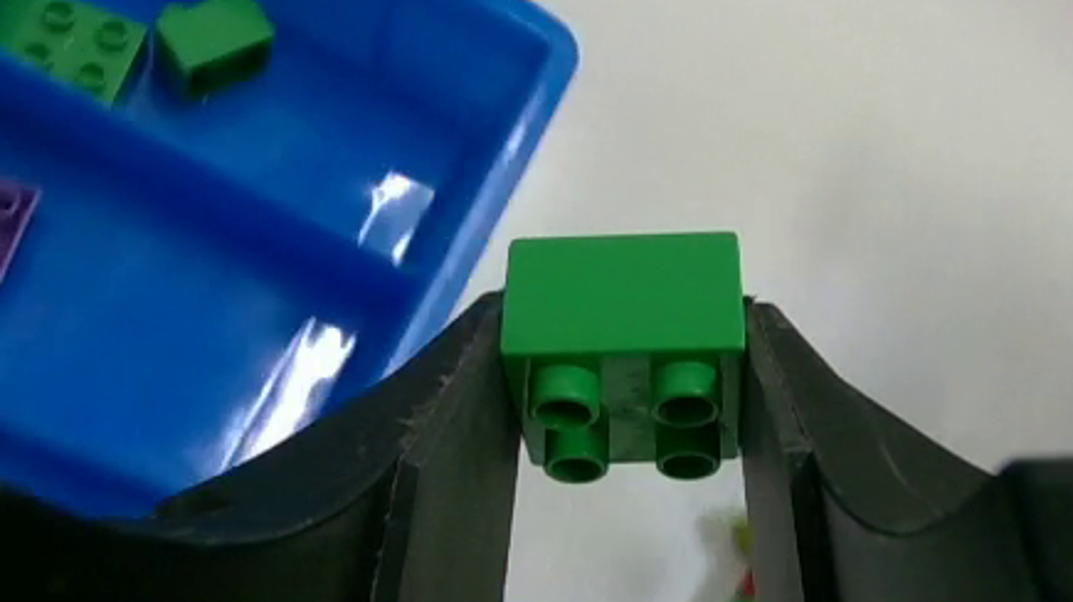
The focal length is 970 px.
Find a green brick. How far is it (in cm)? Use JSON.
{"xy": [620, 324], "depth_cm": 12.4}
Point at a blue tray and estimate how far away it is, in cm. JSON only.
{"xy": [240, 255], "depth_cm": 32.3}
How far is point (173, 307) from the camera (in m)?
0.312
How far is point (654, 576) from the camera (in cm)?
36.3
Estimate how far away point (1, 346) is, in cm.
28.8
